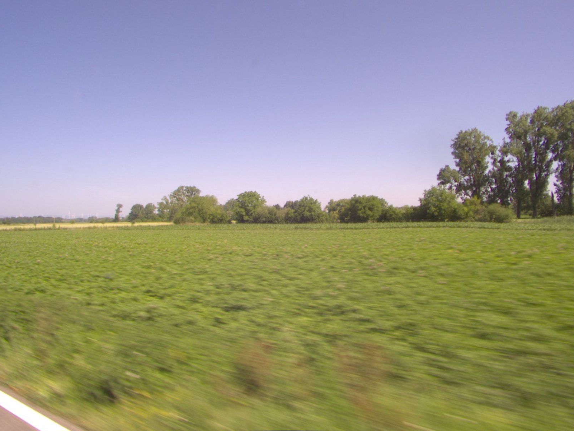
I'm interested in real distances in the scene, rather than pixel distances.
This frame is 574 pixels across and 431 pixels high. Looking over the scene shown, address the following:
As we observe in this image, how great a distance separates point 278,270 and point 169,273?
3.51m

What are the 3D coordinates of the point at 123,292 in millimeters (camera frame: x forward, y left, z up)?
(7751, 3611, -1646)

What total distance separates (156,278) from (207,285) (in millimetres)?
2207

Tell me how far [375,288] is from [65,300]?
6.84 metres

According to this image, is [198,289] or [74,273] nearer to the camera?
[198,289]

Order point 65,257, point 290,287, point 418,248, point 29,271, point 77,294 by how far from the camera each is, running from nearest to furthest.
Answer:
point 77,294, point 290,287, point 29,271, point 65,257, point 418,248

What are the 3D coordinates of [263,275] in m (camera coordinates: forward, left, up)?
(10.15, 0.69, -1.67)

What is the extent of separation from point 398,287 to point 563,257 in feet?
33.1

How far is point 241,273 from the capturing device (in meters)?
10.8

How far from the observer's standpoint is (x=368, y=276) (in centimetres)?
1101

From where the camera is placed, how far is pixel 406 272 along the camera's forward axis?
416 inches

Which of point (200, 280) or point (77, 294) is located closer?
point (77, 294)

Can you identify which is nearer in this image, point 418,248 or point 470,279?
point 470,279

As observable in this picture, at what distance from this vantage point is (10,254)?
61.4ft

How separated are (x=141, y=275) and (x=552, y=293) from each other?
1099 cm

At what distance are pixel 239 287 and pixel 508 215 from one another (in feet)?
270

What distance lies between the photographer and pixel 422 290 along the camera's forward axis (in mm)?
7561

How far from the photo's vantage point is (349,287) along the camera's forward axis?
874 centimetres

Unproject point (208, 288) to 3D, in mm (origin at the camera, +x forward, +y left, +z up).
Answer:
(8406, 1888, -1687)

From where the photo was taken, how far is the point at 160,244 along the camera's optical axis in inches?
1168

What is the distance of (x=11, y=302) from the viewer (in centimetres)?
534

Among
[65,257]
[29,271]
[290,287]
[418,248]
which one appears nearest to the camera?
[290,287]

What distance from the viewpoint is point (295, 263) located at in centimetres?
1348
